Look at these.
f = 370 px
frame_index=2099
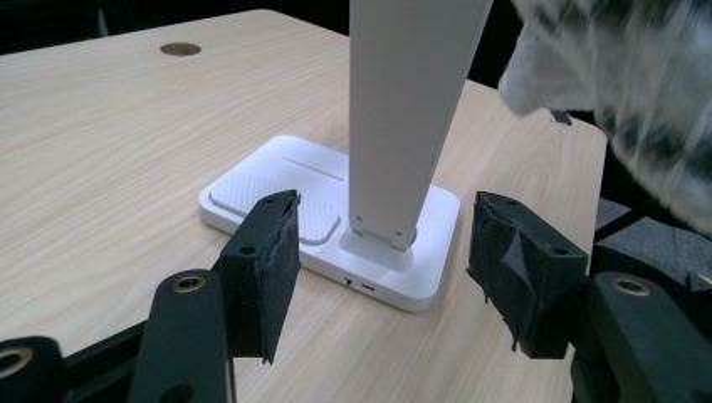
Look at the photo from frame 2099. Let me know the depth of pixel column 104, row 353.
~2.5 inches.
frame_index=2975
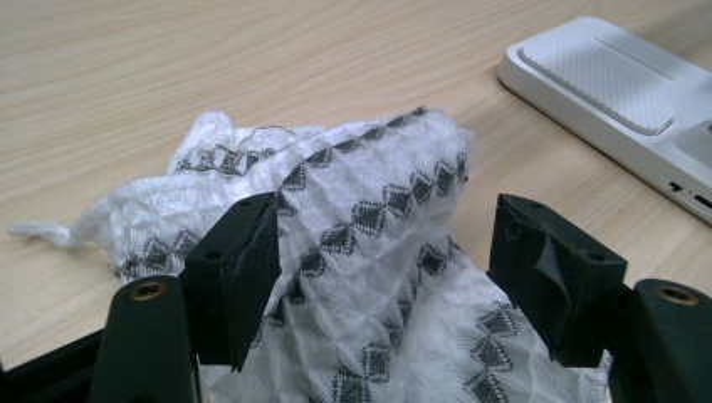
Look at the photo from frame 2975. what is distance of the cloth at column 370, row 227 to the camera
~4.1 inches.
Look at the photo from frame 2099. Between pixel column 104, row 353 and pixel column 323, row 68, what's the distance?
~18.9 inches.
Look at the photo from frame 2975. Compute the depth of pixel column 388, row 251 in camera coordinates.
~4.1 inches.
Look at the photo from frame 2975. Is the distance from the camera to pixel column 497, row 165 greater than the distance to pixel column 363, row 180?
Yep.
